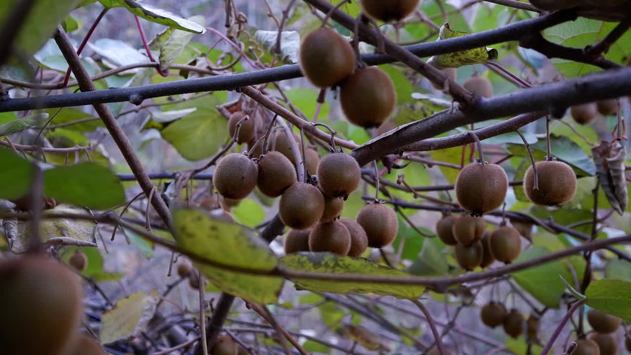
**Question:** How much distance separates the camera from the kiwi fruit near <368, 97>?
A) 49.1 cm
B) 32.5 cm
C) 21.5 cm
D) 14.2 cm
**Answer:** A

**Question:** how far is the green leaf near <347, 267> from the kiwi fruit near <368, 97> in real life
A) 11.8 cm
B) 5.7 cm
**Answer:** A

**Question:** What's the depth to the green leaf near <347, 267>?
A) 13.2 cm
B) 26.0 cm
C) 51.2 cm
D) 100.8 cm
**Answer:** C

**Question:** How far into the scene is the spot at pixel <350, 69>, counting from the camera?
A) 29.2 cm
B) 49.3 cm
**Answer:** B

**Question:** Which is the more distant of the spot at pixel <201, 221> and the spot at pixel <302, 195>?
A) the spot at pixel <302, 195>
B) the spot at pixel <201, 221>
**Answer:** A

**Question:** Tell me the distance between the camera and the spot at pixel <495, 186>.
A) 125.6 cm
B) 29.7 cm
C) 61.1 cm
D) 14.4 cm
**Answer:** C

